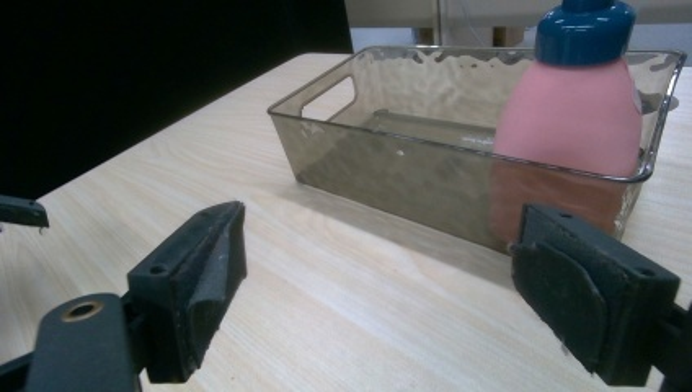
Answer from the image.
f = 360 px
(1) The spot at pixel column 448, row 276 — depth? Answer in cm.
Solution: 22.8 centimetres
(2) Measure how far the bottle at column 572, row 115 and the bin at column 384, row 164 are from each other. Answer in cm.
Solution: 11.5 centimetres
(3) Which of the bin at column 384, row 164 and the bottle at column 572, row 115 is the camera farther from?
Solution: The bin
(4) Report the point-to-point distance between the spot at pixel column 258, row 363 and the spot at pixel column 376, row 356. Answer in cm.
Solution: 7.1 centimetres
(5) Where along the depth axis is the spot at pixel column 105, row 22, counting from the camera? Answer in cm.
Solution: 84.6 centimetres
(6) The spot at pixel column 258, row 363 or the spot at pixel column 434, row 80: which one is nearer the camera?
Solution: The spot at pixel column 258, row 363
